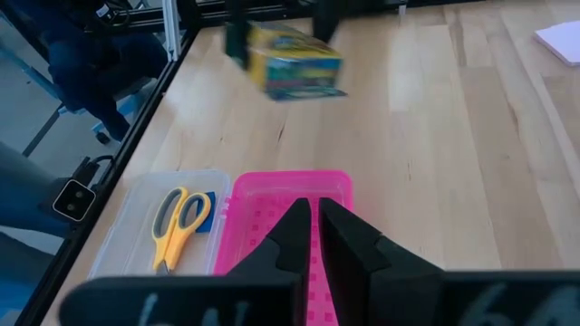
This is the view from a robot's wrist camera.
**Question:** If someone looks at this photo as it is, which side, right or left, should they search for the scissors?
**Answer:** left

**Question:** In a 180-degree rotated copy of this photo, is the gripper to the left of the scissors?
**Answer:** yes

